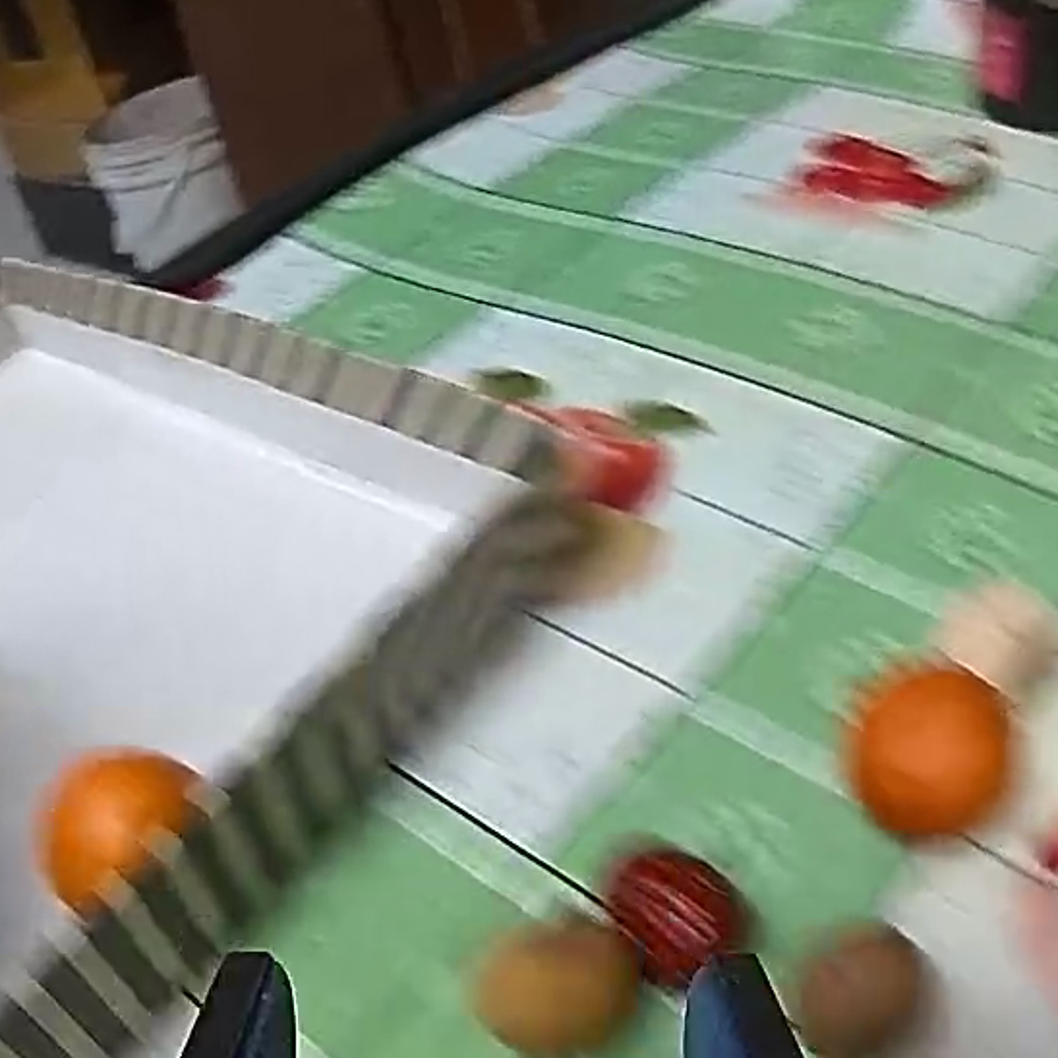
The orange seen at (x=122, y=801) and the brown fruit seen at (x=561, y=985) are 8 cm apart.
